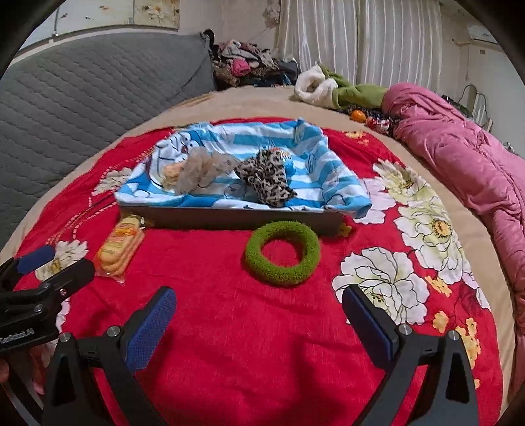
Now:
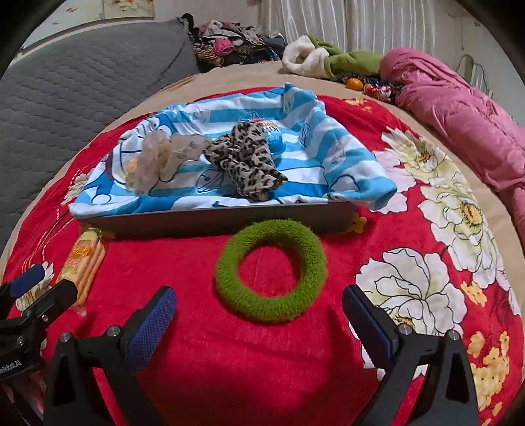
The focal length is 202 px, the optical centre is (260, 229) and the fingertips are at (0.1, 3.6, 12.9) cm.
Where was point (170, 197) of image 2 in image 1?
[210, 198]
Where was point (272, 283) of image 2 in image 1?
[283, 262]
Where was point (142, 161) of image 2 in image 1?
[187, 168]
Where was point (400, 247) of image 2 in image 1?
[375, 246]
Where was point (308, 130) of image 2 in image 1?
[313, 160]
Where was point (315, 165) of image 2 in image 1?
[316, 187]
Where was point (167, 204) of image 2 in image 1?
[208, 203]
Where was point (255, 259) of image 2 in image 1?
[271, 246]
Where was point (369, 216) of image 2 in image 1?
[353, 225]
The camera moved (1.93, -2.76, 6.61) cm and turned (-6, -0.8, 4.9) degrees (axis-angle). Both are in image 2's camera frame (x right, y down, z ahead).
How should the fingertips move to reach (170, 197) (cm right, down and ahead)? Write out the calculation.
In image 1: (210, 198)
Lens distortion: too large to triangulate
Depth ≈ 15.8 cm
Right of the camera ≈ -7.7 cm
Down from the camera ≈ -2.7 cm
From the fingertips = (right, down, depth) - fingertips = (-7.7, -2.7, 15.8) - (0.1, 3.6, 12.9) = (-7.8, -6.3, 2.9) cm
Would the fingertips close on that exact spot? no
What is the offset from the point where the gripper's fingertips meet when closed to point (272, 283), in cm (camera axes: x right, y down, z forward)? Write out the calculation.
In image 1: (283, 262)
Lens distortion: small
Without the rotation = (283, 262) rotated by (6, 0.8, -4.9) degrees = (287, 238)
Shift in y = 238 - 283 = -45 px
Pixels from centre = 238 - 229 = 9 px
Depth = (focal length × move down - pixels from centre × move ahead) / shift = (202 × (-2.76) - 9 × 6.61) / (-45) = (-557.52 - 59.49) / (-45) = -617.01 / (-45) = 13.7 cm
Right of the camera = (x - centre x) × depth / focal length = (272 - 260) × 13.7 / 202 = 0.8 cm
Down from the camera = (y - centre y) × depth / focal length = (283 - 229) × 13.7 / 202 = 3.7 cm
From the fingertips = (right, down, depth) - fingertips = (0.8, 3.7, 13.7) - (0.1, 3.6, 12.9) = (0.7, 0.1, 0.8) cm
Would the fingertips close on that exact spot? maybe
